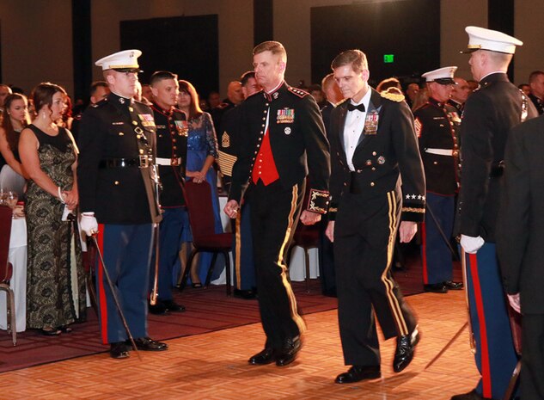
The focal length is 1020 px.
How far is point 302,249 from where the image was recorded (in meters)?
8.94

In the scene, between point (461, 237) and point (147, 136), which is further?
point (147, 136)

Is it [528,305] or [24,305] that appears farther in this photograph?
[24,305]

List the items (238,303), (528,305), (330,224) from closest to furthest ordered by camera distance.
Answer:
1. (528,305)
2. (330,224)
3. (238,303)

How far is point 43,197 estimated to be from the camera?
648cm

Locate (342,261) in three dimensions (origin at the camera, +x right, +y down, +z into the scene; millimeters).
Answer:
(354, 311, 5105)

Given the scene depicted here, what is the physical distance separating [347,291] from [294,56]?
1175 centimetres

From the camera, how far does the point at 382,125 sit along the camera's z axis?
16.5ft

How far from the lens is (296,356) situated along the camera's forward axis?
553 centimetres

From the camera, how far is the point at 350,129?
16.9ft

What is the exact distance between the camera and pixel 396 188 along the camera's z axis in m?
5.08

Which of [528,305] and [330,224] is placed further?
[330,224]

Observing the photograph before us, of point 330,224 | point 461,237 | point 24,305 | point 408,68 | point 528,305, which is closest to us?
point 528,305

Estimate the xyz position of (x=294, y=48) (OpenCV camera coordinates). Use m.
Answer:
(0.36, -2.46, 16.48)

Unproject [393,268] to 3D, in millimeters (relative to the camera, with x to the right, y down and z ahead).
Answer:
(1146, 650, 9602)

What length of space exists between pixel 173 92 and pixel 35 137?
1248 millimetres

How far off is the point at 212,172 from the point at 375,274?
12.6ft

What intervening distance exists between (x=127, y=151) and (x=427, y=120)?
3253 mm

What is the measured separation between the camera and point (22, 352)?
5988 mm

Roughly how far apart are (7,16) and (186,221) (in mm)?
12811

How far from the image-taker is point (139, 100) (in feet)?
21.5

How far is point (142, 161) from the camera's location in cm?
583

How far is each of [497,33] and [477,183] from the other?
0.70m
